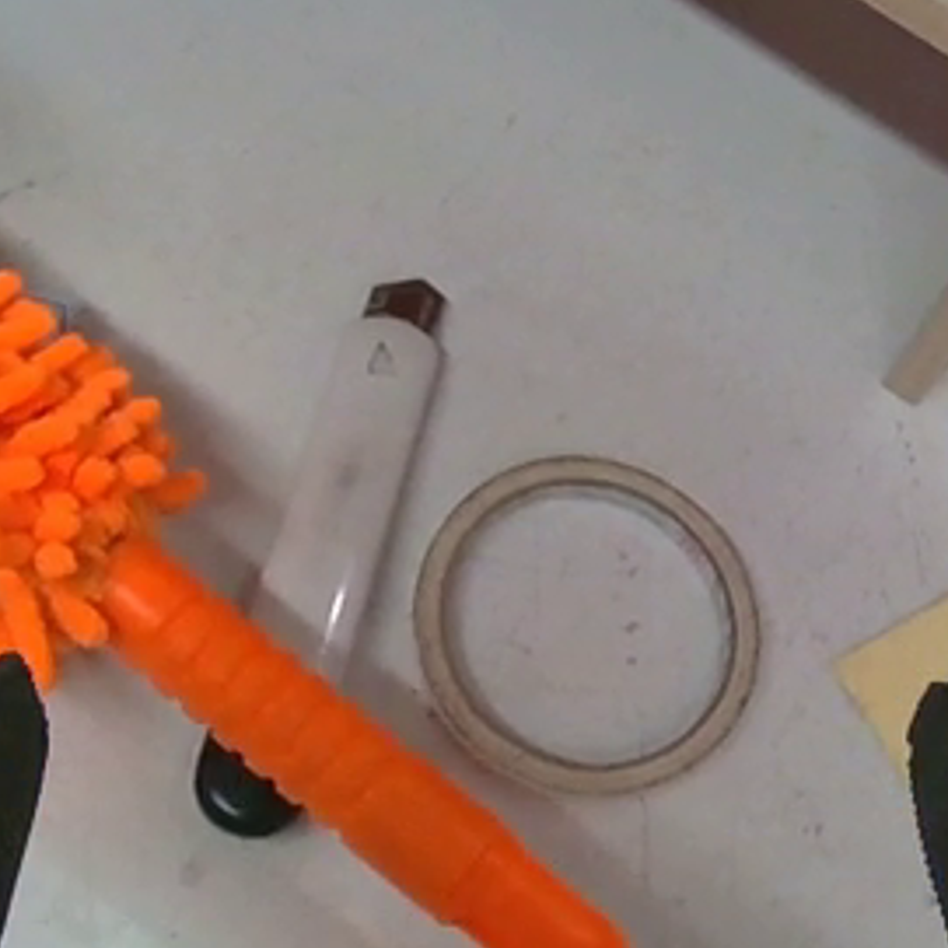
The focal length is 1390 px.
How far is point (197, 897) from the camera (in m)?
0.326
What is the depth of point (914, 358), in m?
0.398
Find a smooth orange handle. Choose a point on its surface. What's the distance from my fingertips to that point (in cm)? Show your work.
Where the fingertips would meet: at (478, 705), depth ≈ 14.9 cm
Smooth orange handle: at (414, 827), depth ≈ 27.9 cm
Forward = object depth - fingertip depth = 27.9 - 14.9 = 13.0 cm
Right of the fingertips ≈ -1.4 cm
Down from the fingertips ≈ 4.0 cm
Straight-line distance = sqrt(forward^2 + right^2 + down^2) = sqrt(13.0^2 + (-1.4)^2 + 4.0^2) = 13.7 cm
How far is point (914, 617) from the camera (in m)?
0.384
